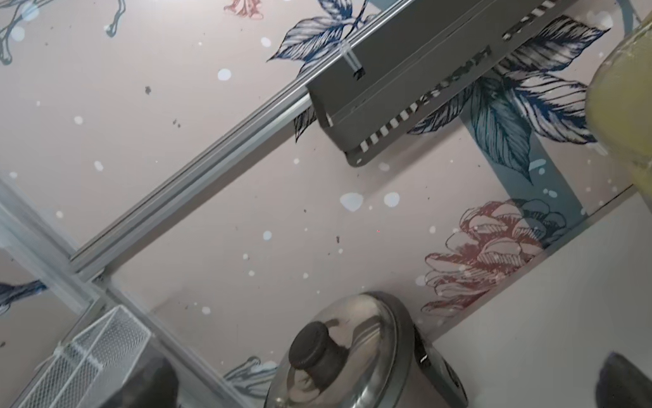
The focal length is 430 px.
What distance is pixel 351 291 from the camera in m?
0.714

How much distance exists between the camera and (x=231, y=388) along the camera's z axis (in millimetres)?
769

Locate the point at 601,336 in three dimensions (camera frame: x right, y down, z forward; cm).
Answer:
(33.3, 14.8, 50.5)

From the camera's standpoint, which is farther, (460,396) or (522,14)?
(460,396)

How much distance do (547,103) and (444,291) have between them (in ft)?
1.073

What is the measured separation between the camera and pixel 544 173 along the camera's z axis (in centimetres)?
63.8

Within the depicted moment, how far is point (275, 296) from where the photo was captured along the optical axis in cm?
71.2

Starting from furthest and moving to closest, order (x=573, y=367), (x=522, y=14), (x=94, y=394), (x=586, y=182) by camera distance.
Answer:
(x=586, y=182) → (x=94, y=394) → (x=573, y=367) → (x=522, y=14)

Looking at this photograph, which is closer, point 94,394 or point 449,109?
point 94,394

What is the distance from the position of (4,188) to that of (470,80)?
0.606 meters

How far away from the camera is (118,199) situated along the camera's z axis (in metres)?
0.638

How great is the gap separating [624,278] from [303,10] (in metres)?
0.534

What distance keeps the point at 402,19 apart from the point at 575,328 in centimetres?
42.5

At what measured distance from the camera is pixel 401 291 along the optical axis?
2.339 feet

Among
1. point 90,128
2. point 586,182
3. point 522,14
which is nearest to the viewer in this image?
point 522,14

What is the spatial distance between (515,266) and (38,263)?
687 millimetres

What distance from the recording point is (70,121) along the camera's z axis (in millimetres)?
597

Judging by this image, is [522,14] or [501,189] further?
[501,189]

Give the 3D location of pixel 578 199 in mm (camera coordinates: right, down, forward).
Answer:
(409, -6, 651)

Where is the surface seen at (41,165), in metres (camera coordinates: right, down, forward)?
(-0.369, -0.054, 0.616)

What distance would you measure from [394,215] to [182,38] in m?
0.380

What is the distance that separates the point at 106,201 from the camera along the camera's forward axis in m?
0.639

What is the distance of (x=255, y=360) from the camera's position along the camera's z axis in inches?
29.64
